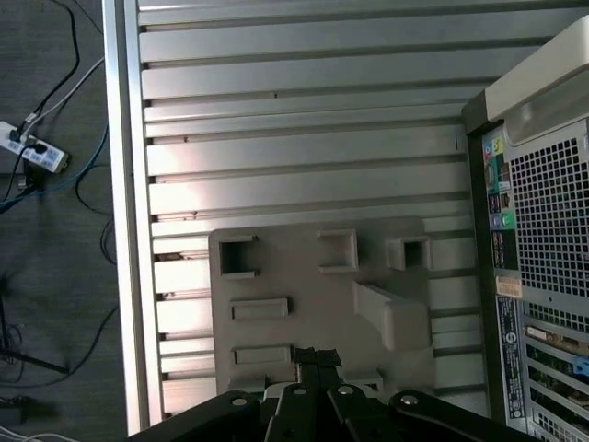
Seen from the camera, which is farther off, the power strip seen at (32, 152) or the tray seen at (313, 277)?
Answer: power strip
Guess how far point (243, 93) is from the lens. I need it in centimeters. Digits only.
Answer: 37.7
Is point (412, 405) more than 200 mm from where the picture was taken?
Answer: No.
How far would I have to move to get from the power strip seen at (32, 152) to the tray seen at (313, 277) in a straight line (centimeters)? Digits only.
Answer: 121.8
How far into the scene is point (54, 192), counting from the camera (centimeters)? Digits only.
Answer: 119.9
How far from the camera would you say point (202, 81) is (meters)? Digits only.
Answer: 0.376
